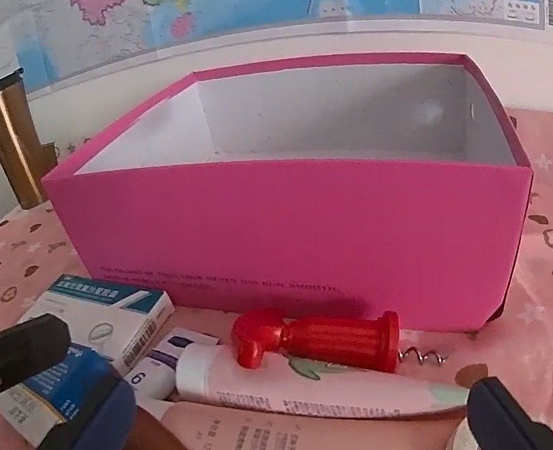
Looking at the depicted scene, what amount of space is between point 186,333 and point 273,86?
0.889 feet

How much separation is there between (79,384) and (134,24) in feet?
1.471

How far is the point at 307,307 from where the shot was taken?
8.86 inches

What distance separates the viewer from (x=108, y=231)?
0.242 meters

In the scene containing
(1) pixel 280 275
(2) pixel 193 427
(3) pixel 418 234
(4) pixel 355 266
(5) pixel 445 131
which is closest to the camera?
(2) pixel 193 427

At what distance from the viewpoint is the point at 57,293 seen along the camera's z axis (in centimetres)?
27.4

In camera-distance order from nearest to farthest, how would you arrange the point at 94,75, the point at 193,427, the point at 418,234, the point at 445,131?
the point at 193,427 < the point at 418,234 < the point at 445,131 < the point at 94,75

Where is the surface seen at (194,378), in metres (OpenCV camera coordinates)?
(-0.040, 0.072, 0.176)

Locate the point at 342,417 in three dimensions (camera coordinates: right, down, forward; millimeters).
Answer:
(28, 82, 153)

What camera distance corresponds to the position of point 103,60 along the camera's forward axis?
19.32 inches

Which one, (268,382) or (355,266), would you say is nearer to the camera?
(268,382)

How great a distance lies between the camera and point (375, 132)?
0.392m

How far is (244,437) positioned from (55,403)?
9.3 cm

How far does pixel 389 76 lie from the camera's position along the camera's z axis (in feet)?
1.159

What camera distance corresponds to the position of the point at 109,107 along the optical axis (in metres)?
0.531

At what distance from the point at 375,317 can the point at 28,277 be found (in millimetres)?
328

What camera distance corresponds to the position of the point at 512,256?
6.41 inches

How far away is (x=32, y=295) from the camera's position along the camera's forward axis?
309mm

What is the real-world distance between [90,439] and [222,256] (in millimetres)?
151

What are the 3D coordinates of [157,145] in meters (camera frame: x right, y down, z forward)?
(-0.114, -0.077, 0.365)

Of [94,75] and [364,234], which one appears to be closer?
[364,234]

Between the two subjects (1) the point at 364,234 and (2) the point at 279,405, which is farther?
(1) the point at 364,234

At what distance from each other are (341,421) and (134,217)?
0.161 meters
